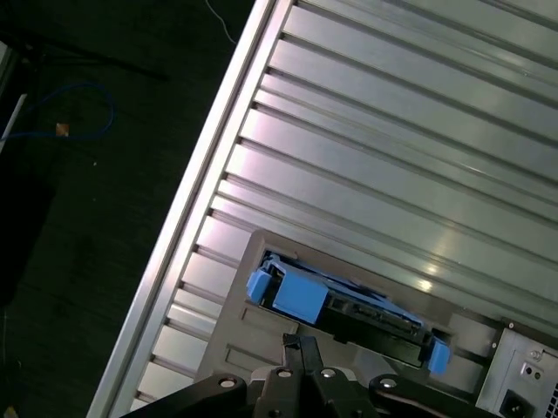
1. How far is the spot at pixel column 329, row 277 from where the picture was taken?
12.9 in.
2. Range to the spot at pixel column 451, row 255?
13.9 in.
3. Is it the case that the spot at pixel column 81, row 186 lies farther from the camera than the spot at pixel column 194, row 214? Return a boolean.
True
4. Does the spot at pixel column 220, row 76 lie beyond 20 in of the camera? Return a boolean.
True
5. what is distance of the spot at pixel column 146, row 313 to the camera
14.0 in.
6. So how far away from us is the spot at pixel column 540, row 272 in this picture?
13.9 in.
